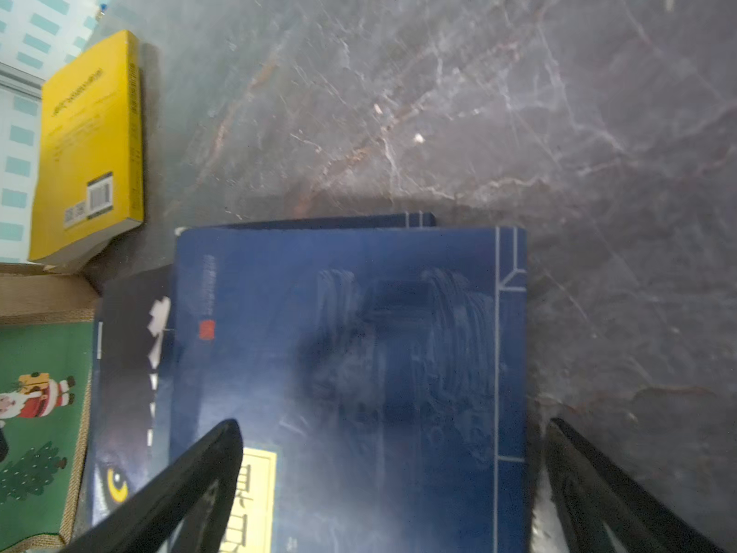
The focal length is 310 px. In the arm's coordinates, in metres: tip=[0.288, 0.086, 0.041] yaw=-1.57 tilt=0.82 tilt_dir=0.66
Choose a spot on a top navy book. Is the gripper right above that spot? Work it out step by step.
Top navy book: pixel (351, 338)
Spot straight below the gripper: (438, 419)
Gap right in the image ≈ -0.014 m
Gap up in the image ≈ 0.029 m
Image right, in the arm's axes = (cos(yaw), sin(yaw)) = (cos(-1.57), sin(-1.57)) = (0.001, -1.000)
Image up, in the arm's axes = (-sin(yaw), cos(yaw)) = (1.000, 0.001)
Move = gap right × image right + gap up × image up = -0.014 × (0.001, -1.000) + 0.029 × (1.000, 0.001) = (0.029, 0.014) m
Target = tip + move = (0.288, 0.086) + (0.029, 0.014) = (0.317, 0.100) m
Length of the move = √(0.029² + 0.014²) = 0.032 m
Lined up (within 0.02 m)? 0.032 ≥ 0.02, so no
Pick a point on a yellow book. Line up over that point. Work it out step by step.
Yellow book: pixel (90, 187)
Spot straight below the gripper: (438, 419)
Gap right in the image ≈ -0.356 m
Gap up in the image ≈ 0.152 m
Image right, in the arm's axes = (cos(yaw), sin(yaw)) = (cos(-1.57), sin(-1.57)) = (0.001, -1.000)
Image up, in the arm's axes = (-sin(yaw), cos(yaw)) = (1.000, 0.001)
Move = gap right × image right + gap up × image up = -0.356 × (0.001, -1.000) + 0.152 × (1.000, 0.001) = (0.152, 0.356) m
Target = tip + move = (0.288, 0.086) + (0.152, 0.356) = (0.440, 0.442) m
Length of the move = √(0.152² + 0.356²) = 0.387 m
Already lined up (within 0.02 m)? 0.387 ≥ 0.02, so no
